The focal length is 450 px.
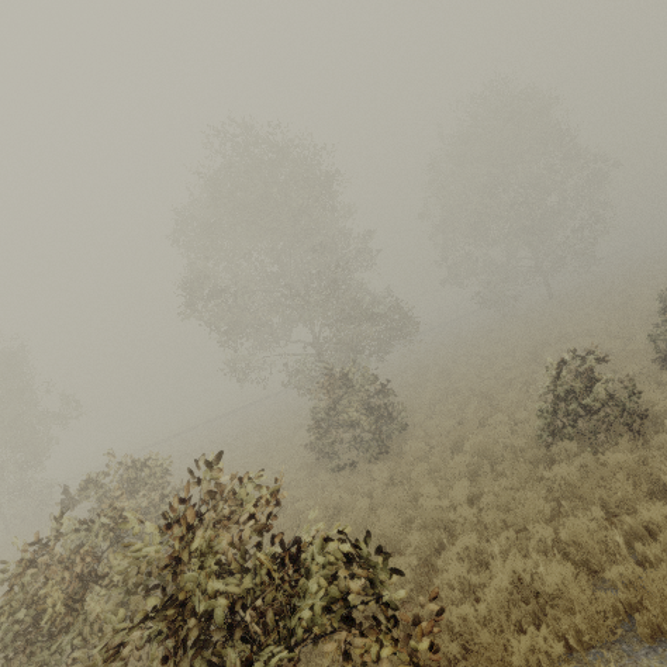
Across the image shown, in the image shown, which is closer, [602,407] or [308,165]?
[602,407]

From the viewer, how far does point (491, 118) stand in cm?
3371

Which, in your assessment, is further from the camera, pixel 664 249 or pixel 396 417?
pixel 664 249

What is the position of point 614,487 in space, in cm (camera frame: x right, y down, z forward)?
(487, 262, 829)

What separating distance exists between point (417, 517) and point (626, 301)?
801 inches

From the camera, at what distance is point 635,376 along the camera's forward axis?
13.9 meters

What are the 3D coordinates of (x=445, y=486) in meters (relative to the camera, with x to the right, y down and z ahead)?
(2.74, 3.69, 11.62)

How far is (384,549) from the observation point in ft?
33.1

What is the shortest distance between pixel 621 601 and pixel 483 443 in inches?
242

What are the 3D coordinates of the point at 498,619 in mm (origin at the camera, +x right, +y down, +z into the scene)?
(2192, 3765, 6479)

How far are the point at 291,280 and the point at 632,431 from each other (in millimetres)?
21056

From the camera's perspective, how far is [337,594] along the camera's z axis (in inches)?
184

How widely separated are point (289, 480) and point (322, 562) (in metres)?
12.4

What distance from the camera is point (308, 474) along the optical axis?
16.4m

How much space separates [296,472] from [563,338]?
45.1ft

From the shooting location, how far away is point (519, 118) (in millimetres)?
33688

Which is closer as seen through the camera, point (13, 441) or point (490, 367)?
point (490, 367)

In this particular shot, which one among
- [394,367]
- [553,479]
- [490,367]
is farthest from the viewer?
[394,367]

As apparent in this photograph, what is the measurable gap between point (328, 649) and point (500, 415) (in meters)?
10.6

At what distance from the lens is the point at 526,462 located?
10.7m

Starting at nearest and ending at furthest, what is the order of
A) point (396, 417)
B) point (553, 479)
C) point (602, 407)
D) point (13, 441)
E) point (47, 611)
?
point (47, 611), point (553, 479), point (602, 407), point (396, 417), point (13, 441)

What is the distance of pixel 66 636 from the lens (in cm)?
679
